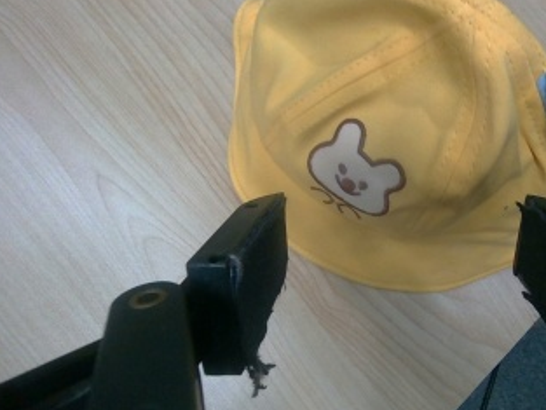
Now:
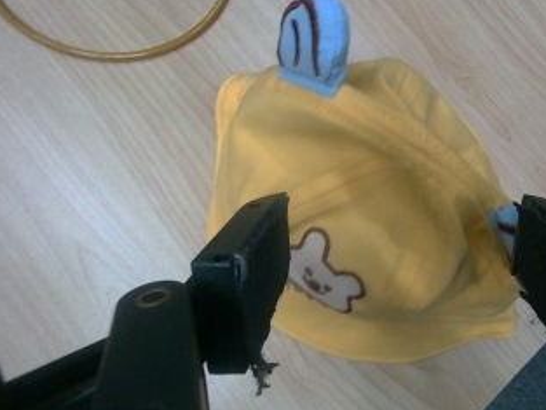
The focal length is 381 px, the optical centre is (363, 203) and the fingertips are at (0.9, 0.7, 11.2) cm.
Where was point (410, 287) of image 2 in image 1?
[455, 167]
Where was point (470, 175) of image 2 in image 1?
[520, 26]
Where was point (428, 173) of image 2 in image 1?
[476, 28]
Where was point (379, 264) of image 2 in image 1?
[419, 148]
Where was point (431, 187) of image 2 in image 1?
[479, 45]
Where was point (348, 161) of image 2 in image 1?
[383, 41]
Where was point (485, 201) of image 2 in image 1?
[535, 61]
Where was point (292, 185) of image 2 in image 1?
[323, 76]
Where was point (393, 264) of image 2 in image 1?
[435, 146]
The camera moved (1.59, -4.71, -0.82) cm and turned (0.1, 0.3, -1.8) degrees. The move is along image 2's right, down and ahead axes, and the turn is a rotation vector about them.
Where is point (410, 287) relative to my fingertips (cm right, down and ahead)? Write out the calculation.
Match in image 1: (455, 167)
Lens distortion: small
Corrected for the turn = (455, 167) rotated by (-0.1, -0.3, 1.8) degrees = (454, 171)
Disparity in y = 171 - 287 = -116 px
Pixels from centre = 171 - 203 = -32 px
Depth = (focal length · move down - pixels from centre · move ahead) / disparity = (381 · (-4.71) - (-32) · (-0.82)) / (-116) = (-1794.51 - 26.24) / (-116) = -1820.75 / (-116) = 15.7 cm
Right of the camera = (x - centre x) · depth / focal length = (410 - 363) · 15.7 / 381 = 1.9 cm
Down from the camera = (y - centre y) · depth / focal length = (287 - 203) · 15.7 / 381 = 3.5 cm
From the fingertips = (right, down, depth) - fingertips = (1.9, 3.5, 15.7) - (0.9, 0.7, 11.2) = (1.0, 2.8, 4.5) cm
If I closed now, would that point be between the fingertips? no
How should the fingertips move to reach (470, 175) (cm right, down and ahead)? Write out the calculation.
Match in image 1: (520, 26)
Lens distortion: small
Corrected for the turn = (520, 26) rotated by (-0.1, -0.3, 1.8) degrees = (523, 32)
Disparity in y = 32 - 175 = -143 px
Pixels from centre = 32 - 203 = -171 px
Depth = (focal length · move down - pixels from centre · move ahead) / disparity = (381 · (-4.71) - (-171) · (-0.82)) / (-143) = (-1794.51 - 140.22) / (-143) = -1934.73 / (-143) = 13.5 cm
Right of the camera = (x - centre x) · depth / focal length = (470 - 363) · 13.5 / 381 = 3.8 cm
Down from the camera = (y - centre y) · depth / focal length = (175 - 203) · 13.5 / 381 = -1.0 cm
From the fingertips = (right, down, depth) - fingertips = (3.8, -1.0, 13.5) - (0.9, 0.7, 11.2) = (2.9, -1.7, 2.3) cm
If I closed now, would that point be between the fingertips? no
